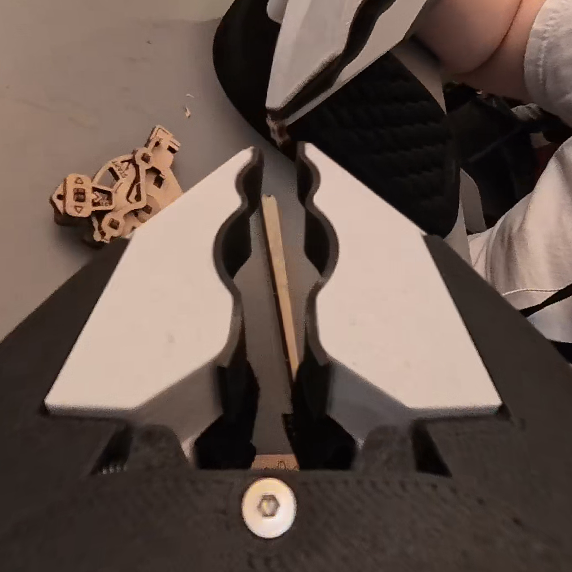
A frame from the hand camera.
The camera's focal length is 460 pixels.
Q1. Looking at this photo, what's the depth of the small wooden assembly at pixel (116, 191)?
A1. About 15.3 centimetres

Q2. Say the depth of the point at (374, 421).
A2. About 7.3 centimetres

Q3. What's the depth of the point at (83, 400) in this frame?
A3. About 7.0 centimetres

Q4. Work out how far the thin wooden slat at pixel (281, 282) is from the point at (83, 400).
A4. About 13.5 centimetres

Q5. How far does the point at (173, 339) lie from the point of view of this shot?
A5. About 7.7 centimetres

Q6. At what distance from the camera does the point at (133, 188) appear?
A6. About 15.9 centimetres

